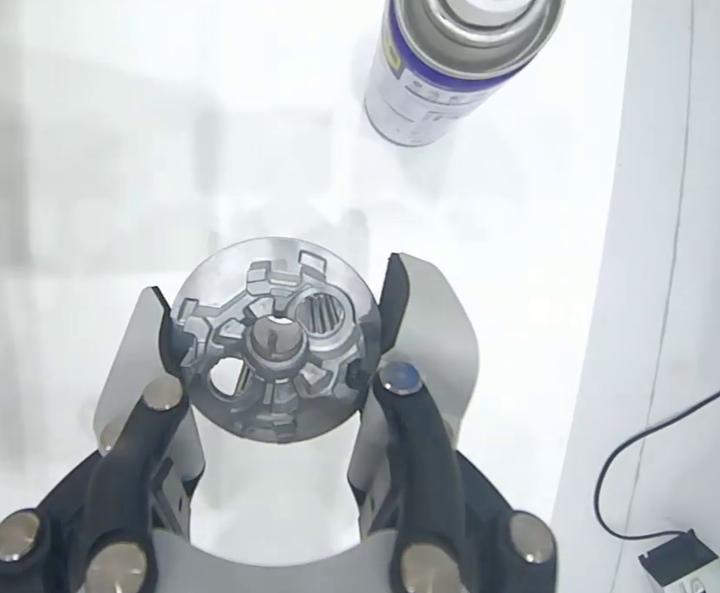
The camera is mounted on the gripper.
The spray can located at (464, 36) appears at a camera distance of 10.5 cm.
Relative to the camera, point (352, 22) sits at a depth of 19.3 cm.
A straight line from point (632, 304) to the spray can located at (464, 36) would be 87.0 cm long.
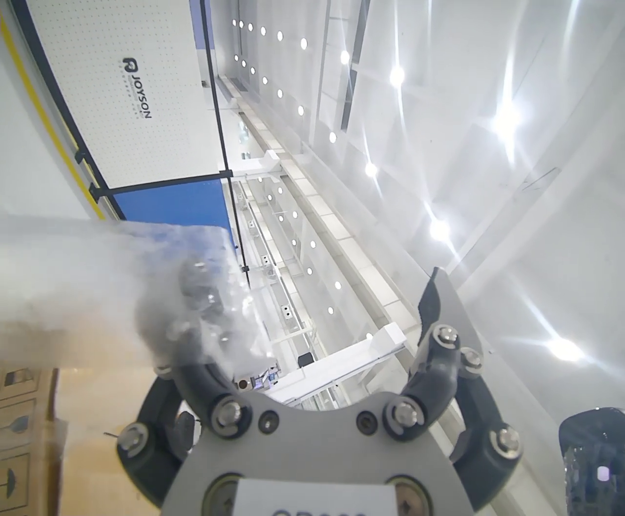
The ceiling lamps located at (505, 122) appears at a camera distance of 347.2 cm.
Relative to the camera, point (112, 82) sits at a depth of 150.9 cm.
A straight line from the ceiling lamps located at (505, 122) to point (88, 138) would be 519.6 cm long.
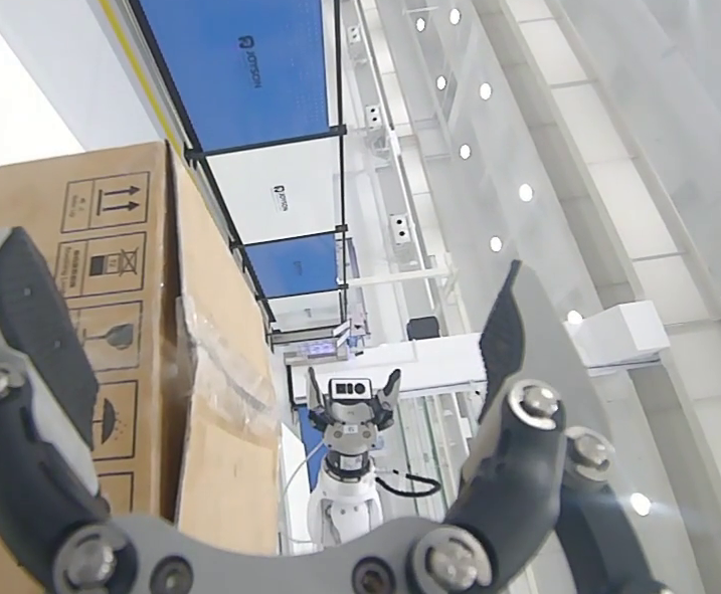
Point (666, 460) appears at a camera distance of 523.0 cm.
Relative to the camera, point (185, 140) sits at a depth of 323.6 cm.
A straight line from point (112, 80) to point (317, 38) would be 117.1 cm long.
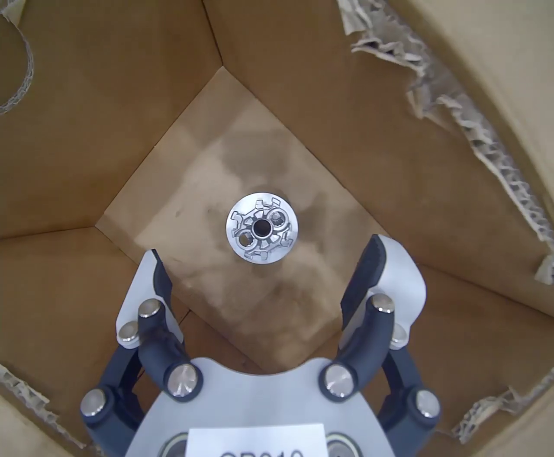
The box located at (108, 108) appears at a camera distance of 13.7 cm.
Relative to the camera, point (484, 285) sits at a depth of 14.1 cm.
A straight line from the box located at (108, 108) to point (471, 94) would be 19.6 cm long.
